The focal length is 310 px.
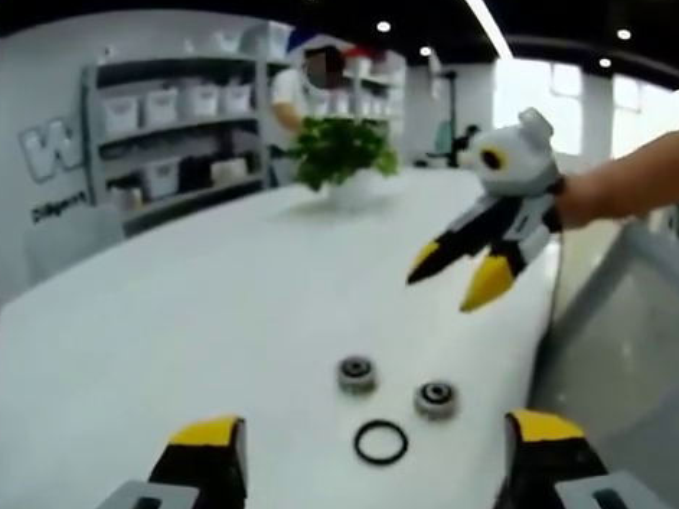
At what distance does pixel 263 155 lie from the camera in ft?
7.94

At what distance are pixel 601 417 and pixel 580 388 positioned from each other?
58mm

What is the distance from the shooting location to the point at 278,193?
1.28 metres

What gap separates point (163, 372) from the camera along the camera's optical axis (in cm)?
32.0

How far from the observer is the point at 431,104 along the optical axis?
4.41 meters

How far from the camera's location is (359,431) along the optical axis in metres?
0.24

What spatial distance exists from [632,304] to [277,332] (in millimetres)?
421

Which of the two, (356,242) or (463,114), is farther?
(463,114)

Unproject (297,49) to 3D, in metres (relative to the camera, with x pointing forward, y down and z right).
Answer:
(2.929, -2.345, -0.534)

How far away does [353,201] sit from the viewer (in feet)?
3.11

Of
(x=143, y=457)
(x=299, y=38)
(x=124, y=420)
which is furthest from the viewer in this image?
(x=299, y=38)

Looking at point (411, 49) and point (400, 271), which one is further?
point (411, 49)

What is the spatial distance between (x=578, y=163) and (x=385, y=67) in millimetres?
3369

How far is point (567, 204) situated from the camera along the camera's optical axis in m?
0.24

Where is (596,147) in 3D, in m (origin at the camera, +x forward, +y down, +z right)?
(3.386, -1.822, 3.990)

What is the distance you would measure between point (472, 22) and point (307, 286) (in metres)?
5.08

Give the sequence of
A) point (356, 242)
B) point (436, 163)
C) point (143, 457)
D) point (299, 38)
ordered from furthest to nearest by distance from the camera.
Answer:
point (299, 38) > point (436, 163) > point (356, 242) > point (143, 457)

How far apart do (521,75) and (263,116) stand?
4252mm

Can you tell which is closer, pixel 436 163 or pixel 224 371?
pixel 224 371

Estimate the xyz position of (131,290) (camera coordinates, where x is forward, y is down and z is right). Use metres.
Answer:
(0.546, 0.067, -0.448)

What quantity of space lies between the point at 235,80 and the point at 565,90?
4779 mm

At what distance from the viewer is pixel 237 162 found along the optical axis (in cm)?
250.0

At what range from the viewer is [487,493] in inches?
6.30
